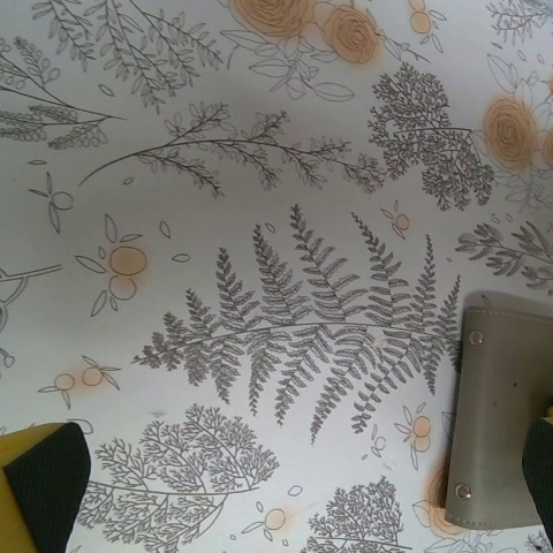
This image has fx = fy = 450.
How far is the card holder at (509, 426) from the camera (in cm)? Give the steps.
True size ≈ 10.6 cm
Edge pixels: (504, 527), (526, 311)
Apparent size = √((526 − 504)² + (527 − 311)²) = 217 px
Distance = focal length × true size / apparent size = 450 × 10.6 / 217 = 22.0 cm
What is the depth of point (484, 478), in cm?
21.1
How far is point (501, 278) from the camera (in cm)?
24.2
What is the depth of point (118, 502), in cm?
16.2
